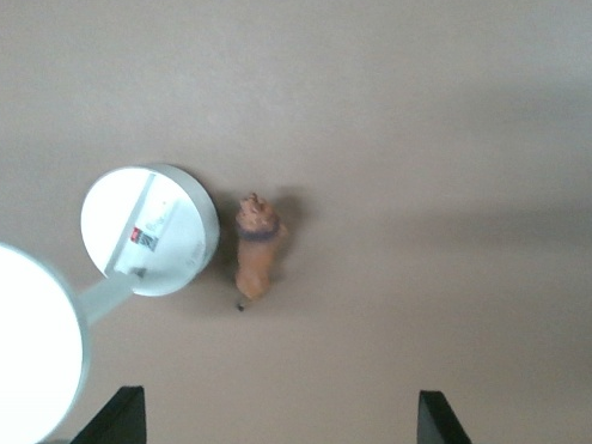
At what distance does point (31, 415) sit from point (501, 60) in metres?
0.394

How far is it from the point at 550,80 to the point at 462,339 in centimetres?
23.3

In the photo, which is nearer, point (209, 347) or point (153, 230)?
point (153, 230)

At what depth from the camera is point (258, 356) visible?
464 millimetres

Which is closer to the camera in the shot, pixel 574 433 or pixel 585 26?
pixel 585 26

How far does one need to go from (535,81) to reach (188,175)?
0.300 m

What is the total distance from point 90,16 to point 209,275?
0.251 metres

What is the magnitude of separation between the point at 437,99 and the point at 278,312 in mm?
240

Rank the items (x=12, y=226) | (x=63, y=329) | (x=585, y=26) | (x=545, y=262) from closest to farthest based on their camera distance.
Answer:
(x=63, y=329), (x=585, y=26), (x=545, y=262), (x=12, y=226)

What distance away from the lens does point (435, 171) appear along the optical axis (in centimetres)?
39.1

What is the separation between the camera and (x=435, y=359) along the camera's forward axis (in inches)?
17.02

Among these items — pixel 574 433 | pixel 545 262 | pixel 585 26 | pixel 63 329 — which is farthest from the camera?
pixel 574 433

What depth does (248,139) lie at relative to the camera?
412 mm

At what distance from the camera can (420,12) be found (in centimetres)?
36.3

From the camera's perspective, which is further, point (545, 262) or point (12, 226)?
point (12, 226)

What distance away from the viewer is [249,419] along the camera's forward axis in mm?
485

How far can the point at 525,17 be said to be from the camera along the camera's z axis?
1.152 ft

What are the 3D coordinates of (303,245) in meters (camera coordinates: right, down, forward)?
(0.007, 0.022, 0.427)

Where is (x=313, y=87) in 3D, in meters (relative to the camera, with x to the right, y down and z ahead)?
(0.015, -0.111, 0.391)

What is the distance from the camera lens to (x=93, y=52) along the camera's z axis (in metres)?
0.415

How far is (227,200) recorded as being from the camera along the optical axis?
42.8 cm

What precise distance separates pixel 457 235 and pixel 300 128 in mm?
164

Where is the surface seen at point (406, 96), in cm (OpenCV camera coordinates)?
(9.0, -10.3, 38.0)
